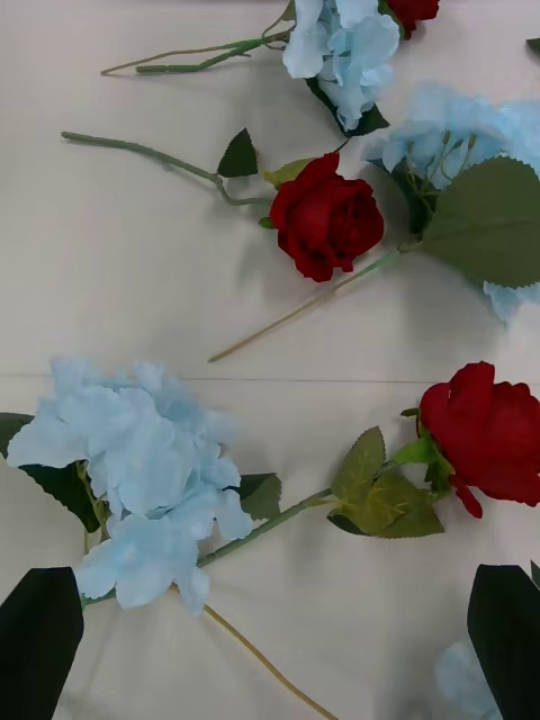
(1) At what distance from the camera does the surface at column 428, row 308 appear in millimeters? Leave out the unit.
Solution: 342
(2) what is distance of the surface at column 276, row 513 to the camera
Give it in millimeters. Leave out the unit.
Solution: 293
(3) camera to the surface at column 306, row 131 distance pls
Give it in millimeters. Leave out the unit.
Solution: 409
(4) Would the surface at column 189, row 351 be farther from the viewpoint than the surface at column 137, row 370?
Solution: Yes.
